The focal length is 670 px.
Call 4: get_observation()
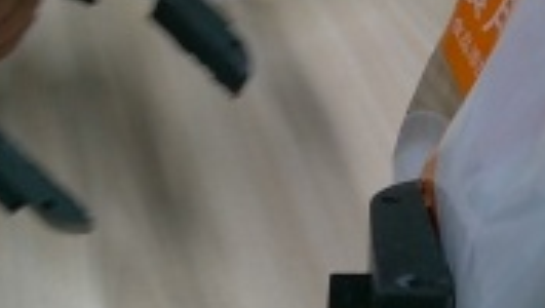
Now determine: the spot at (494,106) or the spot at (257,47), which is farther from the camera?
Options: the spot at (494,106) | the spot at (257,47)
the spot at (257,47)
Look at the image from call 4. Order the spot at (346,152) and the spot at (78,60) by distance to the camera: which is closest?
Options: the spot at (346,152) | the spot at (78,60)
the spot at (346,152)
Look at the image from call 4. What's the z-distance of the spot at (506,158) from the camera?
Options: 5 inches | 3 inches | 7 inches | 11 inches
3 inches
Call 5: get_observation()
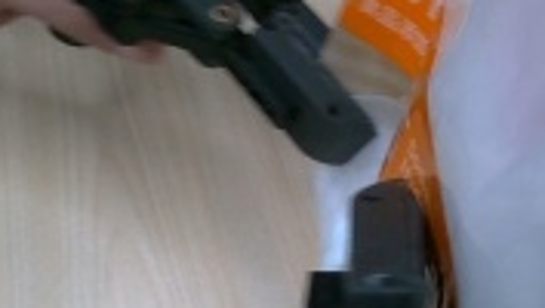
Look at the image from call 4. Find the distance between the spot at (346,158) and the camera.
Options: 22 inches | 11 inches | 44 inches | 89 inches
11 inches
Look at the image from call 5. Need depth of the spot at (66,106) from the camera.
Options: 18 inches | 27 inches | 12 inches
12 inches
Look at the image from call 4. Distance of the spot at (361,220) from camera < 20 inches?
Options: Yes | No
Yes
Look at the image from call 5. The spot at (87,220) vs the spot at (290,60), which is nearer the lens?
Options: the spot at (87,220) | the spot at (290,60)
the spot at (290,60)
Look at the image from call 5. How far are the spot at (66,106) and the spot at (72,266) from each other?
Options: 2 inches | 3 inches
3 inches
